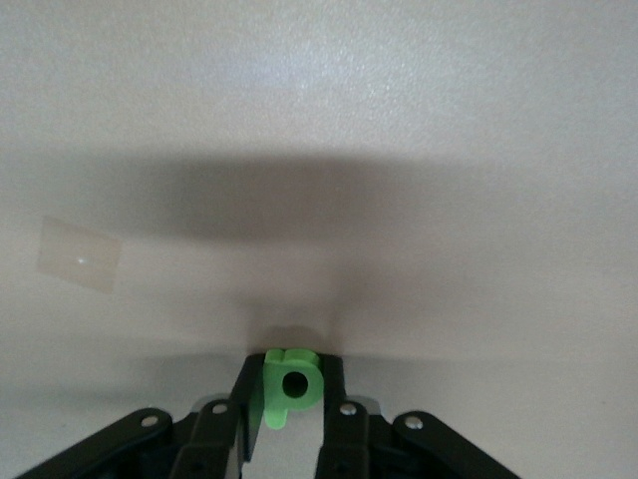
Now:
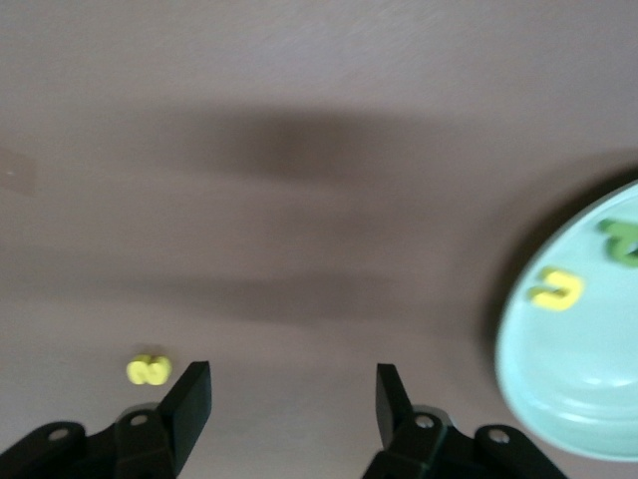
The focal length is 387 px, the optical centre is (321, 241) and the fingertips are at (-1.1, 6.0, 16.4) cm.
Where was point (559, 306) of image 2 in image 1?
out of view
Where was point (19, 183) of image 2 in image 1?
[93, 273]
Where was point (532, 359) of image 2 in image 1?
out of view
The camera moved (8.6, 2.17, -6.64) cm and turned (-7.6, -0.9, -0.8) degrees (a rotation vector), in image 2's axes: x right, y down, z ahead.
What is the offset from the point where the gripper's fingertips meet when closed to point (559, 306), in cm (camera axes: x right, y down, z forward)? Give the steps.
Match in image 1: out of view, so can't triangulate
Estimated depth ≈ 22.4 cm
Right of the camera ≈ 13.9 cm
Down from the camera ≈ 3.9 cm
From the fingertips = (right, down, depth) − fingertips = (13.9, 3.9, 22.4) − (-1.1, 6.0, 16.4) = (15.0, -2.1, 6.0) cm
Between the fingers? no
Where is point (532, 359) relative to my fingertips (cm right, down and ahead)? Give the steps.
Match in image 1: out of view, so can't triangulate
Estimated depth ≈ 24.3 cm
Right of the camera ≈ 13.4 cm
Down from the camera ≈ 7.5 cm
From the fingertips = (right, down, depth) − fingertips = (13.4, 7.5, 24.3) − (-1.1, 6.0, 16.4) = (14.5, 1.5, 7.9) cm
Between the fingers? no
